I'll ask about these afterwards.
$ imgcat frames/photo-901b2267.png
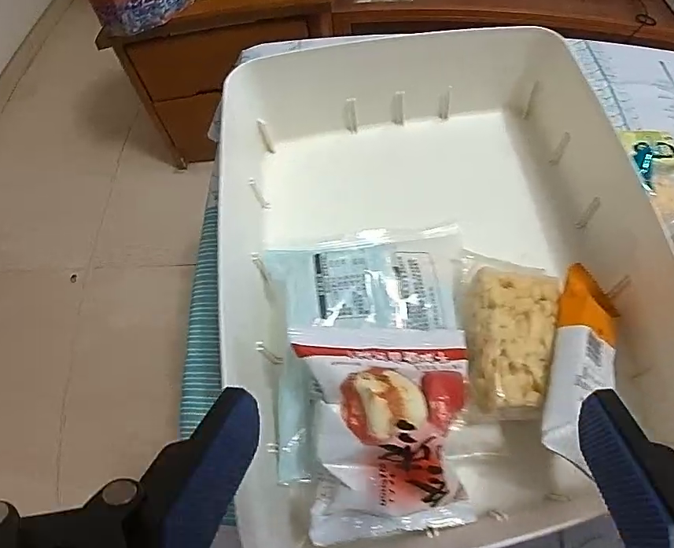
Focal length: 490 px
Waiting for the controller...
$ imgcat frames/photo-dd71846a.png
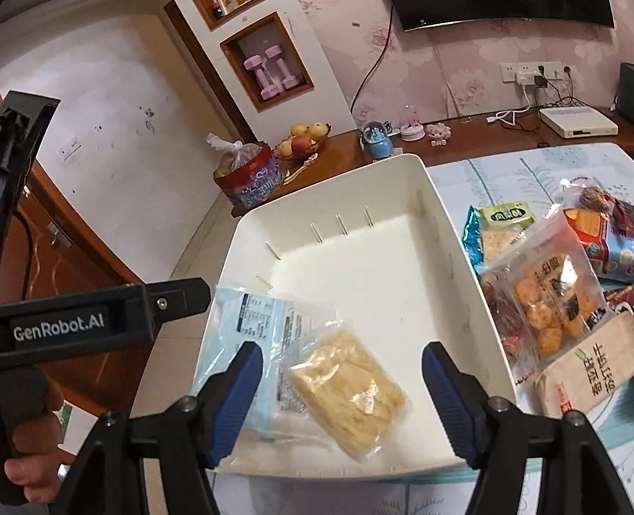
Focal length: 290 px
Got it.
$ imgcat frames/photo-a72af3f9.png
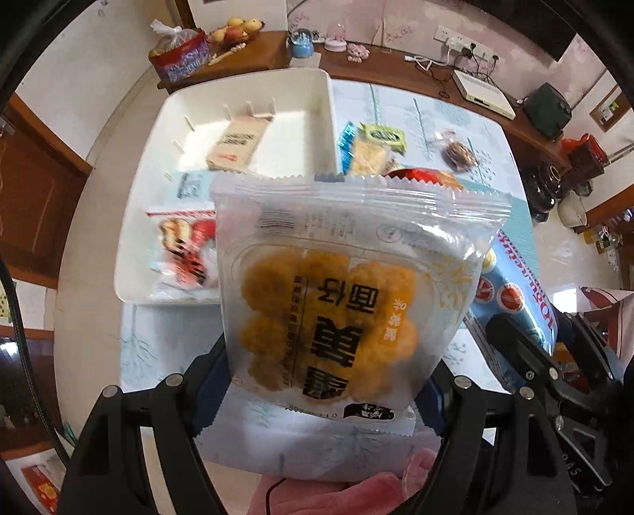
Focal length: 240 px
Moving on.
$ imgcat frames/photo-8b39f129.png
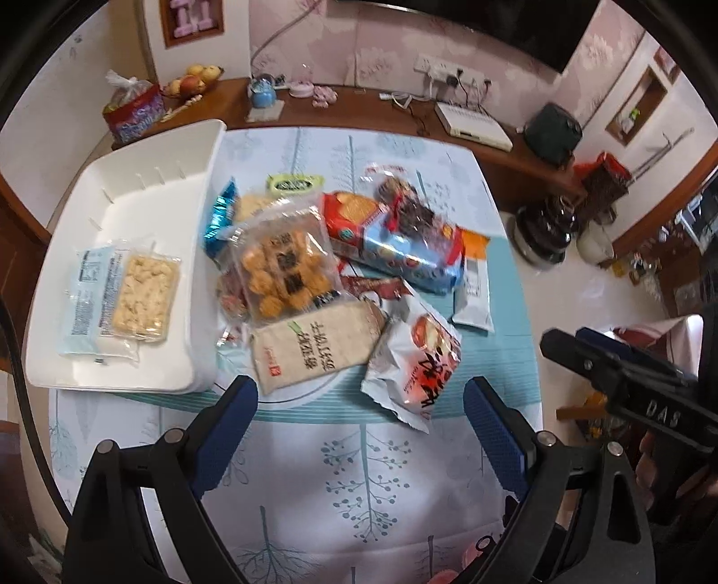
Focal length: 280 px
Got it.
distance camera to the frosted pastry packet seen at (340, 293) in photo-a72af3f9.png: 2.7 in
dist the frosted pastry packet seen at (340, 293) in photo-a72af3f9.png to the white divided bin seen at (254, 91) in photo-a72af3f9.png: 14.3 in
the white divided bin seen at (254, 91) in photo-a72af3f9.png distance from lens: 11.4 in
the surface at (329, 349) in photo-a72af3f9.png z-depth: 3.0 in
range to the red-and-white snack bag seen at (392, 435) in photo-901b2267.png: 8.5 in
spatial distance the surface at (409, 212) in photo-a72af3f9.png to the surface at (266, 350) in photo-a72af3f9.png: 2.5 in
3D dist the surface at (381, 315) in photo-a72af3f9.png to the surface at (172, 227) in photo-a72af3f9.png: 9.0 in
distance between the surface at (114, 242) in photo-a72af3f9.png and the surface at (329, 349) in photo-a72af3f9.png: 55.1 in
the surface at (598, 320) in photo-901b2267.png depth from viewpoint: 10.1 in
